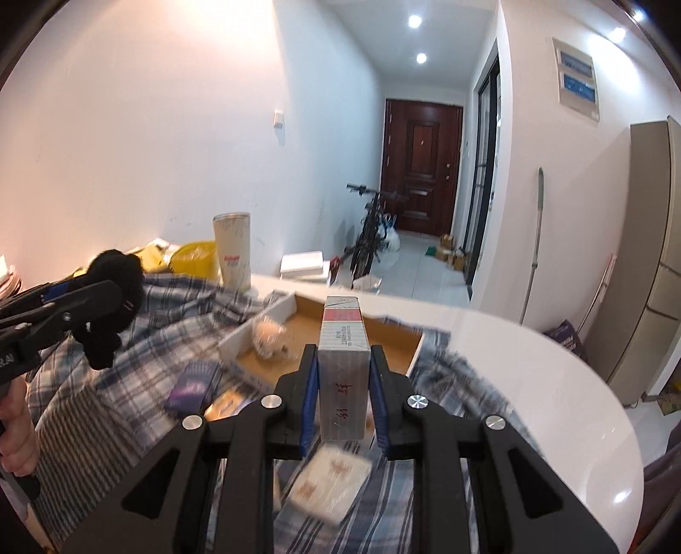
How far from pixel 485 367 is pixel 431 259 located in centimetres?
287.3

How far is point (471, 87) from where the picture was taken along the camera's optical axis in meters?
2.301

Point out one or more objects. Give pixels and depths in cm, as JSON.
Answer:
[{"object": "cardboard tray", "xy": [294, 304], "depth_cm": 46.8}, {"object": "white-and-red carton", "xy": [344, 362], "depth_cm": 11.0}, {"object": "pale box", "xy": [330, 484], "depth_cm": 18.6}, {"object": "worktop", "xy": [532, 384], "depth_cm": 32.5}, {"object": "purple pack", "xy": [195, 382], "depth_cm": 27.9}]

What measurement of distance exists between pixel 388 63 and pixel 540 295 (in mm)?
3137

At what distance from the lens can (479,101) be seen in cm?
216.4

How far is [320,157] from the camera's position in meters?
1.804

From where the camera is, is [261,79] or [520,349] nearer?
[520,349]

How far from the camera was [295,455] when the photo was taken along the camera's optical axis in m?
0.064

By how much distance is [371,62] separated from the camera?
235.1cm

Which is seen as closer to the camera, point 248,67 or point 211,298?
point 211,298

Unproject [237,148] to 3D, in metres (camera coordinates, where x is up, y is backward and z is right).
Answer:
(0.613, -1.001, -0.458)

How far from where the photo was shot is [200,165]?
2.742ft

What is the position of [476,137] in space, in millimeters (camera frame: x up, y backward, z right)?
(1748, -2427, 1625)

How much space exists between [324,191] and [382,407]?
2111 millimetres

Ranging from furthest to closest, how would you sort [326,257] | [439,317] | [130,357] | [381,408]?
[326,257] > [439,317] > [130,357] > [381,408]

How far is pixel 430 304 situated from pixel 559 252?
1.257 meters

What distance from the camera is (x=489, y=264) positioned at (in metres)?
1.394

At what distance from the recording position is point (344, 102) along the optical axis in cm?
196.8
